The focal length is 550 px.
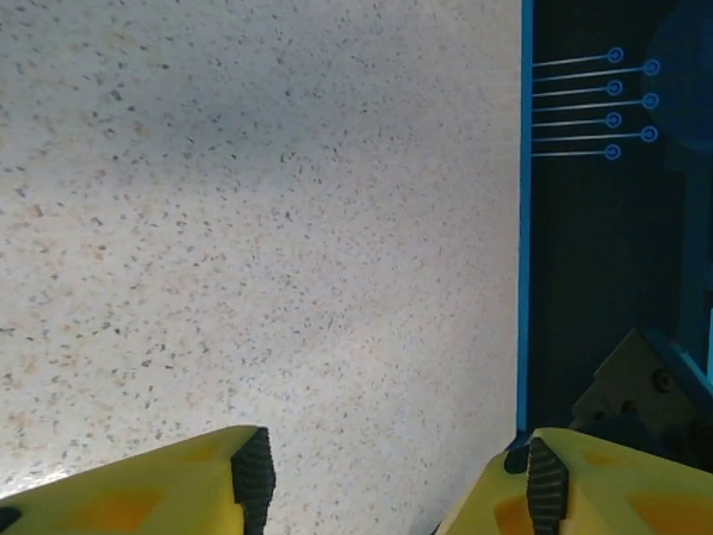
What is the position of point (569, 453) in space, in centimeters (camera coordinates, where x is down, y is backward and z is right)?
(2.7, -7.7, 3.1)

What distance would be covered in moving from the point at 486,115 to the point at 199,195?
359 millimetres

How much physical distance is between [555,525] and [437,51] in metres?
0.425

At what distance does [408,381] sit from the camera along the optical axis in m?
0.435

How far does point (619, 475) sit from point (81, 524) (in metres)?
0.067

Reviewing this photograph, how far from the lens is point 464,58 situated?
0.483m

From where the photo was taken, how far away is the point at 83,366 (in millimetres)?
222

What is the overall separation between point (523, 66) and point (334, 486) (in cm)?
52.4

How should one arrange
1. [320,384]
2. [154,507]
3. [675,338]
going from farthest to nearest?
1. [675,338]
2. [320,384]
3. [154,507]

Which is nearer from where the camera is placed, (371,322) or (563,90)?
(371,322)

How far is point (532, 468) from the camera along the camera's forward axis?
0.090 metres

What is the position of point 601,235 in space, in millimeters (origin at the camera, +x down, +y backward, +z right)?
(-38, -641, 297)

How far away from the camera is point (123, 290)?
23.4 centimetres

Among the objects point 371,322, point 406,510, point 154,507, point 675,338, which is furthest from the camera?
point 675,338

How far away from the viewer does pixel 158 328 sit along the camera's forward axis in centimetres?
24.9

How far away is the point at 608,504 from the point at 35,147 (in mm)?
214

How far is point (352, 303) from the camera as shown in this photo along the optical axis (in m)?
0.368

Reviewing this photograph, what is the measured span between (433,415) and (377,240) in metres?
0.181

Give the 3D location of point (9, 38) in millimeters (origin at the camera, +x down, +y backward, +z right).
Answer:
(-79, -192, -120)

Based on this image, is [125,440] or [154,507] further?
[125,440]

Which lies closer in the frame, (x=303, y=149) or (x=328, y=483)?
(x=303, y=149)

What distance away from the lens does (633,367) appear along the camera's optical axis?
15.4 centimetres

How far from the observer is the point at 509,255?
1.980ft
